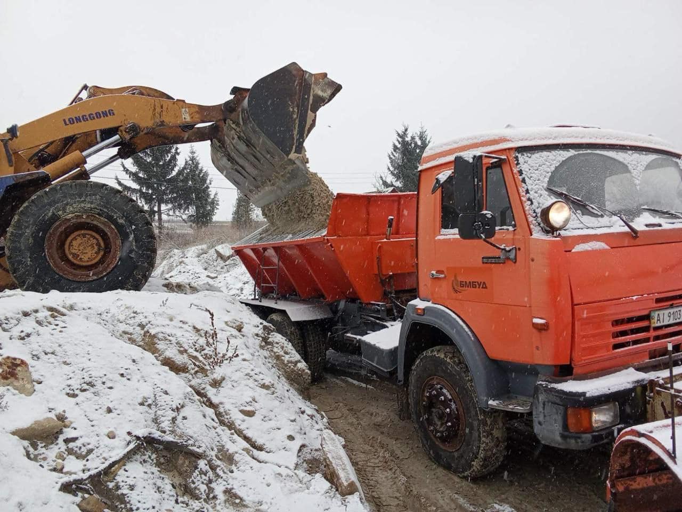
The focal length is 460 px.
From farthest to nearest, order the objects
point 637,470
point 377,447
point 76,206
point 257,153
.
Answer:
1. point 257,153
2. point 76,206
3. point 377,447
4. point 637,470

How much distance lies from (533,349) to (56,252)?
5.34m

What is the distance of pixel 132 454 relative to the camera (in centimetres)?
282

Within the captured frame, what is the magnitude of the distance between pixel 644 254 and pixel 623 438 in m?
1.50

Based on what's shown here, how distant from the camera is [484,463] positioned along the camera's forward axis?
11.2 ft

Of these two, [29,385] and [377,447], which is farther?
[377,447]

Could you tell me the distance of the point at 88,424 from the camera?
2.92 m

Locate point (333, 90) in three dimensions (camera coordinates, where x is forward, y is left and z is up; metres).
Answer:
(6.93, 0.12, 2.48)

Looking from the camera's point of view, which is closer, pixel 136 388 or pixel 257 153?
pixel 136 388

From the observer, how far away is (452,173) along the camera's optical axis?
3.73m

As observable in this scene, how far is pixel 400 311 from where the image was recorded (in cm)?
562

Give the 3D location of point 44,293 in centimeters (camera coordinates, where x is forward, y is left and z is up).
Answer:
(506, 325, -41)

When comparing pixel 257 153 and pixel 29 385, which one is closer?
pixel 29 385

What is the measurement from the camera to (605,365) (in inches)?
118

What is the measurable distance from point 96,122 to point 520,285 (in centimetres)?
598

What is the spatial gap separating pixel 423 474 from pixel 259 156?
16.1 feet

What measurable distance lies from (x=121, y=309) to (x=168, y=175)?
2455 cm

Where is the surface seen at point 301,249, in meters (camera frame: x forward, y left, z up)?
(6.05, 0.52, 0.09)

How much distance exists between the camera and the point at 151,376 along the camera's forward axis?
3469 mm

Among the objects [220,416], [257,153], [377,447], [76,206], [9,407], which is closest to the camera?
[9,407]

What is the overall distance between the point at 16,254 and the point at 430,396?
4867 mm

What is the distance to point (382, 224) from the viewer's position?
19.2 ft

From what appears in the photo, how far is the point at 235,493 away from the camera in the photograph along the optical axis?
2.98 m
